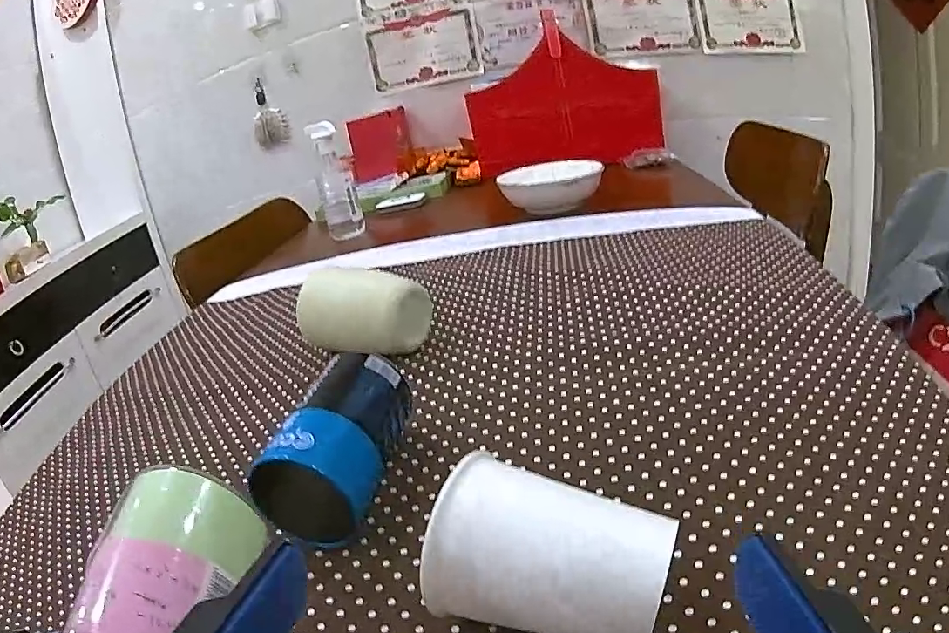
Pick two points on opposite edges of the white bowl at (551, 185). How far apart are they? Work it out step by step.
Physical span: about 14.9 cm
Edge pixels: (502, 194), (599, 183)
Span in pixels = sqrt((599 - 502)^2 + (194 - 183)^2) = 98 px
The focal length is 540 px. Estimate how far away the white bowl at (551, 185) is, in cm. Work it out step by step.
Distance = focal length * physical span / span in pixels = 540 * 14.9 / 98 = 82.1 cm
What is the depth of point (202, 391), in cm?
47.9
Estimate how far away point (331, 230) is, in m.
0.903
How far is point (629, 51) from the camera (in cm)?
111.3
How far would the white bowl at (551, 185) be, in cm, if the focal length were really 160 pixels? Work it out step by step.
Distance = focal length * physical span / span in pixels = 160 * 14.9 / 98 = 24.3 cm
